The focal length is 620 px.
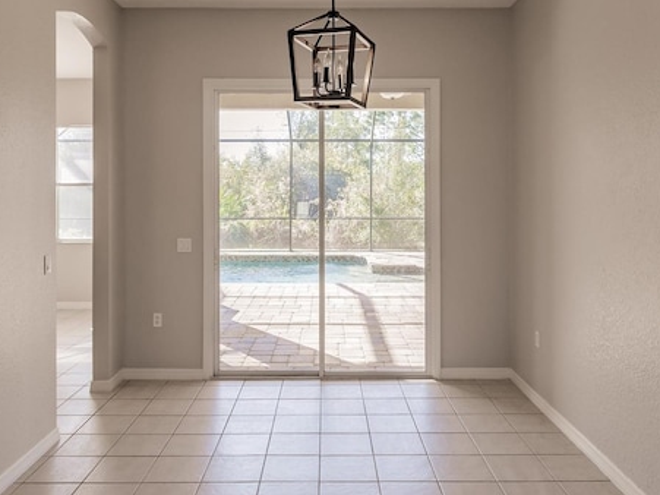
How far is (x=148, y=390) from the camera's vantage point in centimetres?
432

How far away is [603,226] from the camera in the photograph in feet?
9.86

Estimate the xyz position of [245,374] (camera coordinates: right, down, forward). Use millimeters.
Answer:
(-646, 964, 4673)

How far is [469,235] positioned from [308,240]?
3.93ft

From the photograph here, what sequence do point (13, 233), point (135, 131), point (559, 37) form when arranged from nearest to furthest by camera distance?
point (13, 233), point (559, 37), point (135, 131)

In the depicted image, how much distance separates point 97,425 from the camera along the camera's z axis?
3.63 m

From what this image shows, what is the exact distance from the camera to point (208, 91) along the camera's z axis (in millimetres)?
4518

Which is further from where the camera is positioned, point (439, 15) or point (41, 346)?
point (439, 15)

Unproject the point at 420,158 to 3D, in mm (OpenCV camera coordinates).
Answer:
(684, -667, 4663)

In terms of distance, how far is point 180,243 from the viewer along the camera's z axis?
4531mm

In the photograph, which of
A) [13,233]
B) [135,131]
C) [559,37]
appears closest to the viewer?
[13,233]

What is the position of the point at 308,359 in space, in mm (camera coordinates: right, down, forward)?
(-170, 867, 4758)

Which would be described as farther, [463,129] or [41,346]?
[463,129]

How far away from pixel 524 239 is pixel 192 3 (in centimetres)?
284

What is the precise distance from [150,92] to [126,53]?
1.09 feet

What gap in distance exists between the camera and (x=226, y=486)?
2.77 m

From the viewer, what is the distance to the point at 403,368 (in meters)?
4.73

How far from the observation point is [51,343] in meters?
3.31

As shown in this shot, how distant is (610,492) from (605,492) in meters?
0.03

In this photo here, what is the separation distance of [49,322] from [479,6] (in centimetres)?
355

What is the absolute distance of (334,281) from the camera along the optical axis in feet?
15.4

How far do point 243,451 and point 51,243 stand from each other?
1.50 meters
